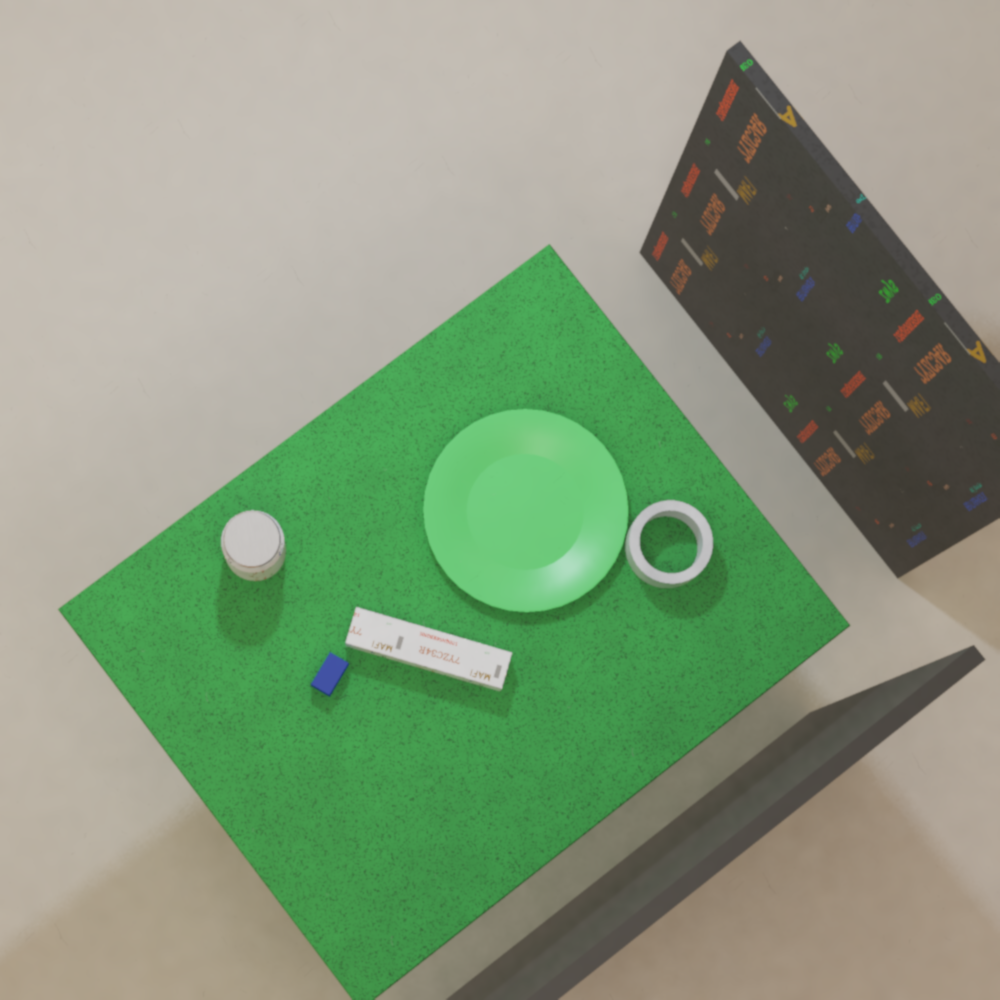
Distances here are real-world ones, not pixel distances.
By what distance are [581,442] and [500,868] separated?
1.694ft

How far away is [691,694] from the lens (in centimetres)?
304.6

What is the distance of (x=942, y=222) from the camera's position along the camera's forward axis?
3.807m

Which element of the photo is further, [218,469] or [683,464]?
[218,469]

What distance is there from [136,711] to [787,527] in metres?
1.129

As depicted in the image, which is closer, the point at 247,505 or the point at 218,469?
the point at 247,505

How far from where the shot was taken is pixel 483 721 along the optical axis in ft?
9.932

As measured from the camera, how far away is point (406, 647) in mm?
2998

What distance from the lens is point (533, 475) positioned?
10.079ft

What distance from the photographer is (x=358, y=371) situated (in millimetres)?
3724

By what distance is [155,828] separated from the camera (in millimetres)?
3607

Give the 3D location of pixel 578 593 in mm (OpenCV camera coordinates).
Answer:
(93, 111, 3039)

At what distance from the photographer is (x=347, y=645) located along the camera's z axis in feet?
9.901

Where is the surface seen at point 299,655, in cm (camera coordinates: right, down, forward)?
(-23.8, 18.4, 302.8)

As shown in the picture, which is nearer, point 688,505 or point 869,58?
point 688,505

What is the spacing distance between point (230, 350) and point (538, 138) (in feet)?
1.826

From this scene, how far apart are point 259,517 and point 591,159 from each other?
3.542 ft
